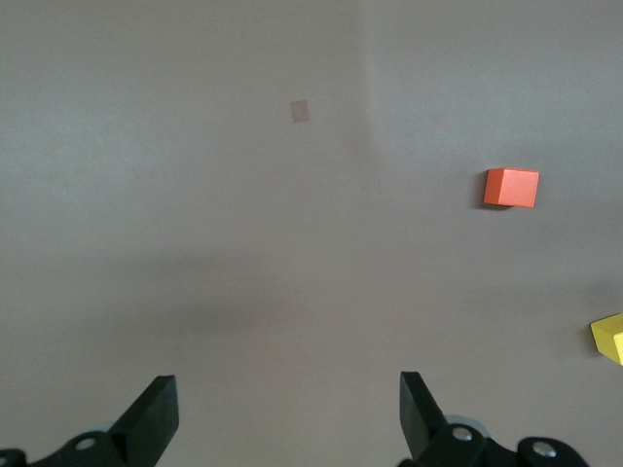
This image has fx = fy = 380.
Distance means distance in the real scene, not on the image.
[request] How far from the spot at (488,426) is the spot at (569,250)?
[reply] The distance is about 30 centimetres.
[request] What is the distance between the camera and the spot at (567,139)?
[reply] 54 centimetres, roughly.
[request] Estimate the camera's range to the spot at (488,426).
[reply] About 59 centimetres from the camera.
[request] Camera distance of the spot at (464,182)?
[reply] 55 centimetres.
